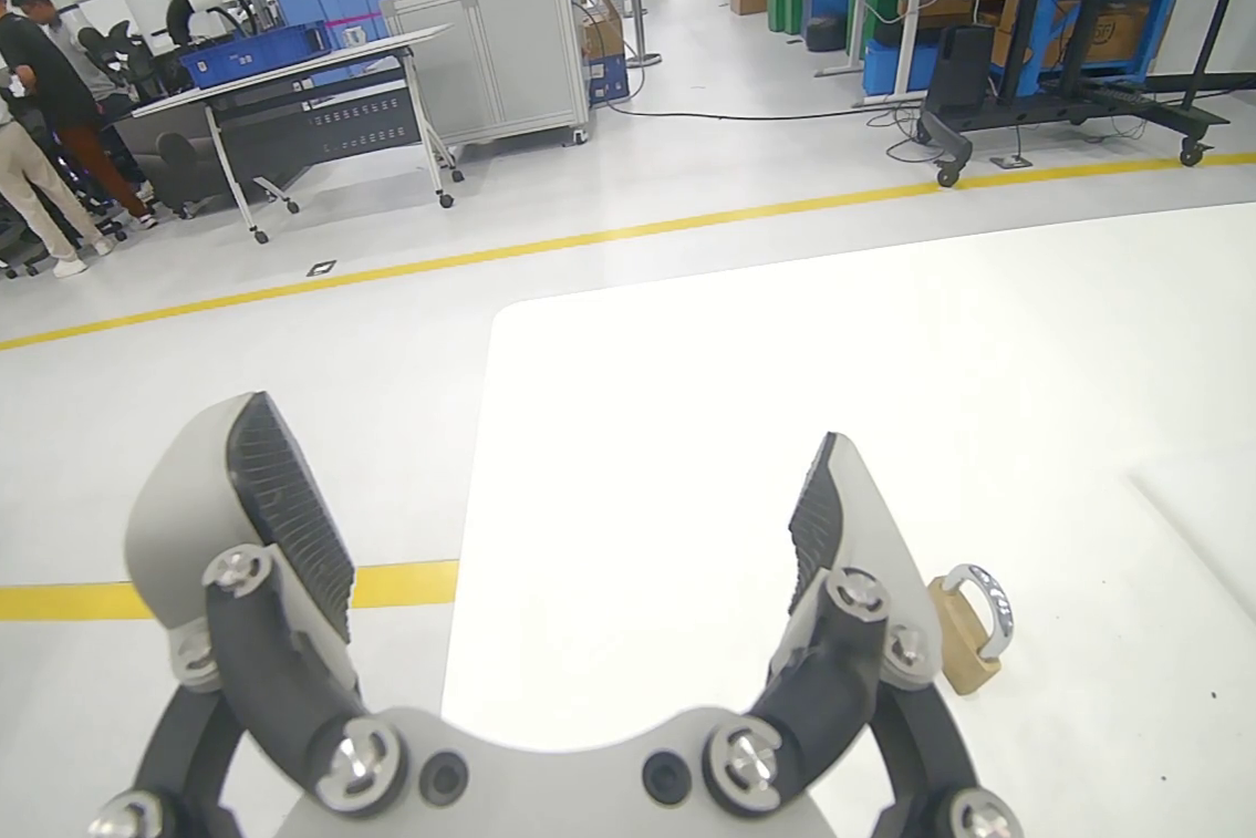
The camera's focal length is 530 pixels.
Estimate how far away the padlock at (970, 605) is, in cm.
24.1
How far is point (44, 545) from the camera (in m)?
1.415
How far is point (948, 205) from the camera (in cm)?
180.7
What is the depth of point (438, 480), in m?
1.325
